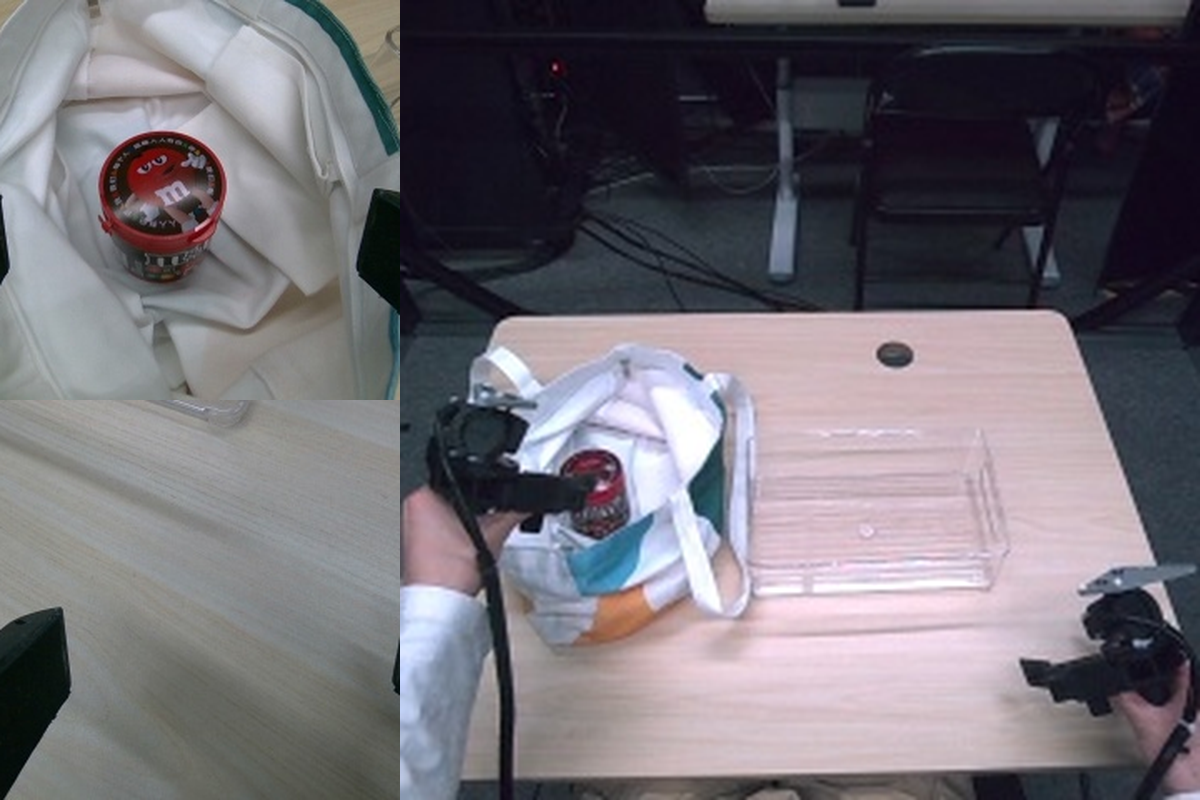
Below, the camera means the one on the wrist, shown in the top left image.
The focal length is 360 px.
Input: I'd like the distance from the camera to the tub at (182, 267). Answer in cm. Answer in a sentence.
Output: From where the picture was taken, the tub at (182, 267) is about 20.2cm away.
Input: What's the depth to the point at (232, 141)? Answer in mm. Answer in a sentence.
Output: From the lens, the point at (232, 141) is about 274mm away.
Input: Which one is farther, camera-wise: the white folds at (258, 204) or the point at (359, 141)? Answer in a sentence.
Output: Looking at the white folds at (258, 204) and the point at (359, 141), the one further back is the white folds at (258, 204).
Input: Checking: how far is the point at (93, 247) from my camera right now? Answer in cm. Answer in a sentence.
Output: Measured from the camera, the point at (93, 247) is 24.2cm away.
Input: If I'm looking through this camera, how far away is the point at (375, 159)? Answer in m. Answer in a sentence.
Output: Measured from the camera, the point at (375, 159) is 0.187m away.
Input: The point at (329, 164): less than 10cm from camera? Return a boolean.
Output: False
